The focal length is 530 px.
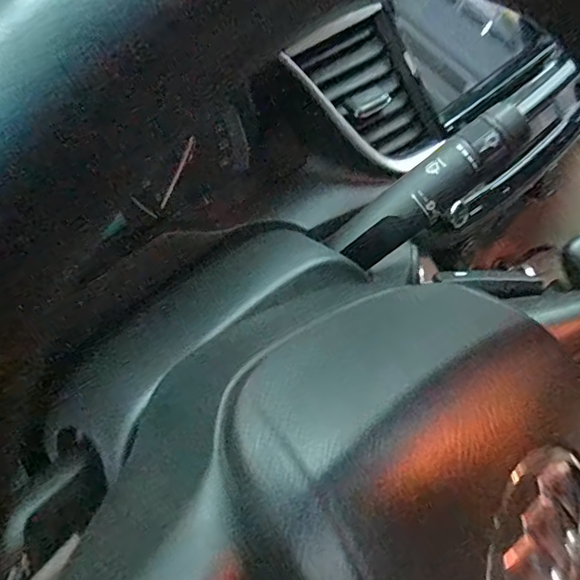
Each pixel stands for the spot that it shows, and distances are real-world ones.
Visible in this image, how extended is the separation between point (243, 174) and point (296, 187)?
0.135 feet

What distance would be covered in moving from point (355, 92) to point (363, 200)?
0.079 metres

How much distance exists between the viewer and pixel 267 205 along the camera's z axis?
39.6 cm

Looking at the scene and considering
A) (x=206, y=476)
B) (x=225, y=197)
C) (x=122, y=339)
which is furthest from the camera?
(x=225, y=197)

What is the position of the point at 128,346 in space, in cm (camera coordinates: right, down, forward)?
(-8.6, 3.0, 28.2)

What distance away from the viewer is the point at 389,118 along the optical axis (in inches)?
16.08

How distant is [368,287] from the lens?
0.275 meters

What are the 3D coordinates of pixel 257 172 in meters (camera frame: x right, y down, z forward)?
(-0.024, -0.088, 0.392)

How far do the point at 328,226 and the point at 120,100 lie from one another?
0.170 meters

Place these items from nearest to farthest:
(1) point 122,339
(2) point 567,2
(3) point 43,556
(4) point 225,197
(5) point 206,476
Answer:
(5) point 206,476
(3) point 43,556
(1) point 122,339
(4) point 225,197
(2) point 567,2

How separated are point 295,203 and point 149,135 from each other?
0.116 m

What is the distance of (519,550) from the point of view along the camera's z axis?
151mm

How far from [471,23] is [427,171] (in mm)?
183

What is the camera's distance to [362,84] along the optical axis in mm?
389

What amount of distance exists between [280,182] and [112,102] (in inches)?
5.11

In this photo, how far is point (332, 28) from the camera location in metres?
0.366

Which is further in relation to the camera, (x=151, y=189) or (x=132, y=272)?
(x=151, y=189)

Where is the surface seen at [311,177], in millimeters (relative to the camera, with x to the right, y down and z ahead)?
(16, -85, 398)

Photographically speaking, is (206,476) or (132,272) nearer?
(206,476)

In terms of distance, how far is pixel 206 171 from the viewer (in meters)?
0.377

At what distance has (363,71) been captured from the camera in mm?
387

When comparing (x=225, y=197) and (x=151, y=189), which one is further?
(x=225, y=197)

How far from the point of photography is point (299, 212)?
400mm
